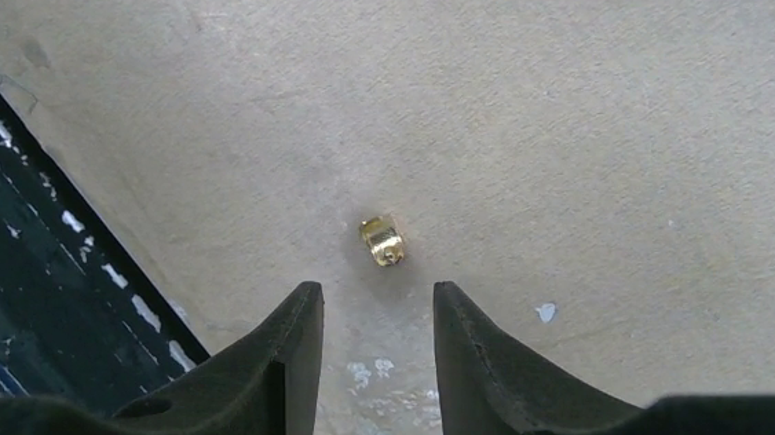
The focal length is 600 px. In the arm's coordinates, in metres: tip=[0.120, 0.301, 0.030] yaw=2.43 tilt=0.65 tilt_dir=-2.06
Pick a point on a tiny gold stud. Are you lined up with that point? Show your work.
Tiny gold stud: at (377, 229)
Spot straight below the gripper: (389, 266)
Gap right in the image ~ -0.004 m
Gap up in the image ~ 0.010 m
Image right, in the arm's axes = (cos(yaw), sin(yaw)) = (cos(2.43), sin(2.43)) = (-0.757, 0.653)
Image up, in the arm's axes = (-sin(yaw), cos(yaw)) = (-0.653, -0.757)
Move = gap right * image right + gap up * image up = -0.004 * (-0.757, 0.653) + 0.010 * (-0.653, -0.757) = (-0.004, -0.010) m
Target = tip + move = (0.120, 0.301) + (-0.004, -0.010) = (0.116, 0.291) m
Distance to move = sqrt((-0.004)**2 + (-0.010)**2) = 0.011 m
Lined up (within 0.02 m)? 0.011 < 0.02, so yes
